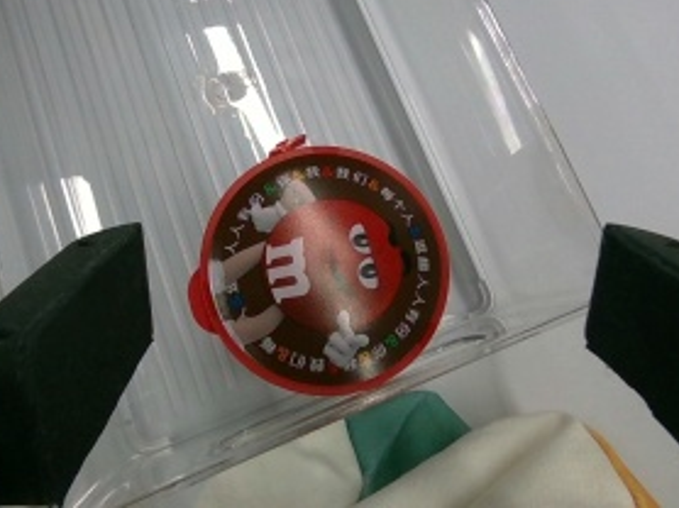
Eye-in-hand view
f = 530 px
Looking at the picture, what's the actual width of the round red candy tin?
Around 6.3cm.
If I'm looking through this camera, how far away is the round red candy tin?
Around 13.2cm.
